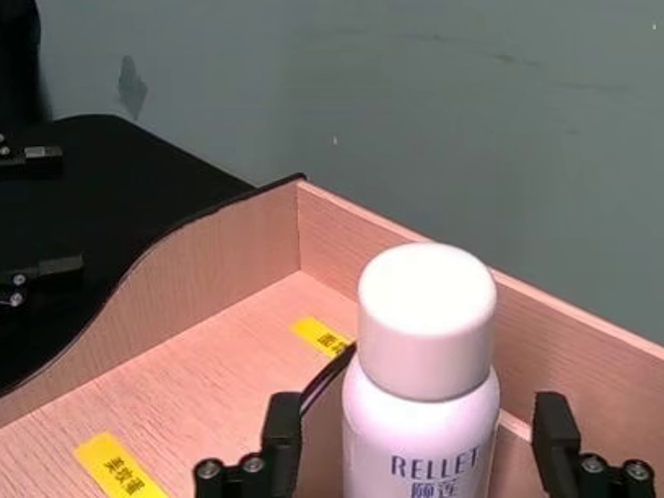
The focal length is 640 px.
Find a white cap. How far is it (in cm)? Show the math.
Pixel: (427, 293)
Opposite edges: (424, 399), (428, 243)
Size in pixels = √((428 - 424)² + (399 - 243)²) = 156 px
Actual size ≈ 4.0 cm
Depth = focal length · actual size / size in pixels = 640 · 4.0 / 156 = 16.4 cm
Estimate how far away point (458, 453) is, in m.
0.162
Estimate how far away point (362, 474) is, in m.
0.174
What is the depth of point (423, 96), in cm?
44.6
